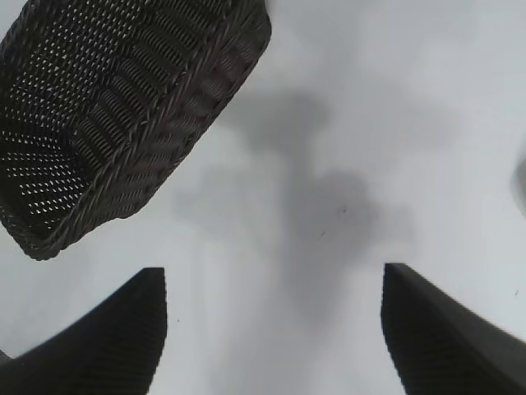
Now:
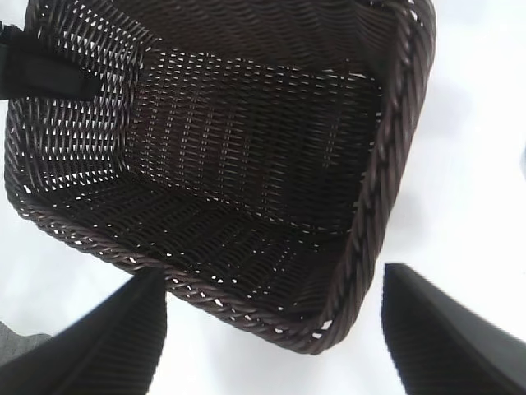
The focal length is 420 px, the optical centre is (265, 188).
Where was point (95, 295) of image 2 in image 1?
hidden
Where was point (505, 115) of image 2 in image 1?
[494, 140]
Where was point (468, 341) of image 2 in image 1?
on the gripper
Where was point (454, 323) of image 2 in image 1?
on the gripper
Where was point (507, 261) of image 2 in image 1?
[501, 282]
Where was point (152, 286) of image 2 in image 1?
on the gripper
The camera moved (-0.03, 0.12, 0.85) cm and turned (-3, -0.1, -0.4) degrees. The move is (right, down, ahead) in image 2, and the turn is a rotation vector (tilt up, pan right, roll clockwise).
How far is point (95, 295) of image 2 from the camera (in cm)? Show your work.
Match in image 1: hidden, so can't triangulate
Estimated depth ≈ 39.2 cm
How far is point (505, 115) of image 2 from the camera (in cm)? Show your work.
Match in image 1: (494, 140)
Lens distortion: small
With the camera's turn undone = (494, 140) rotated by (3, 0.1, 0.4) degrees = (497, 119)
Parallax in x = 497 - 505 = -8 px, too small to triangulate
Estimated depth ≈ 26.5 cm
